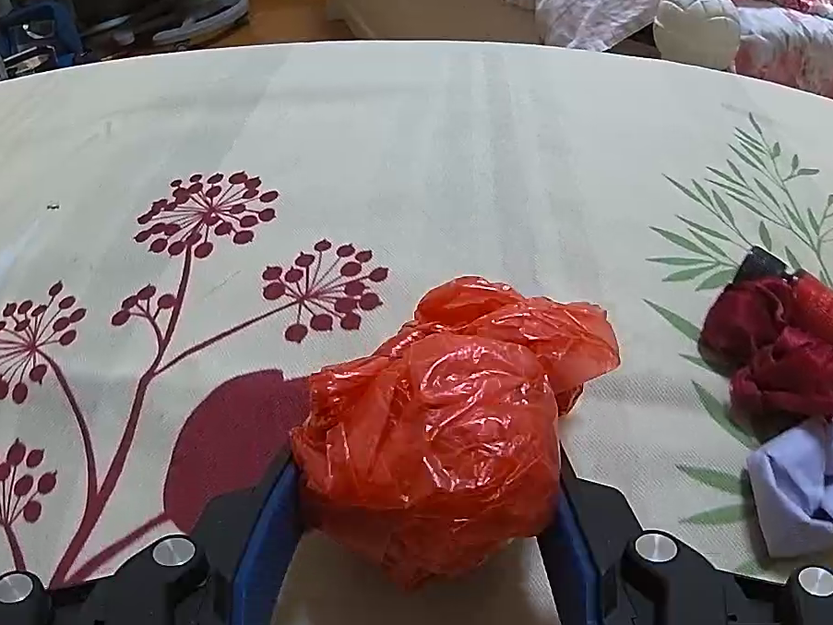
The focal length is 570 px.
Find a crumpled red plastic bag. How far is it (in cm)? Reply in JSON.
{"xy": [441, 444], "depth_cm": 9.1}
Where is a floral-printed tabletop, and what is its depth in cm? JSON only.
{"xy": [412, 162], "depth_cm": 22.8}
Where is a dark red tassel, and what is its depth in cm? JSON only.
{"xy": [768, 346], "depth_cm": 14.1}
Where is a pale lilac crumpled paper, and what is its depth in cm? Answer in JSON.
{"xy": [826, 486], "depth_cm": 11.1}
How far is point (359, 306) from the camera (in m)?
0.17
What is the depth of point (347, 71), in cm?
28.9
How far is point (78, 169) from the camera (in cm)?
23.2
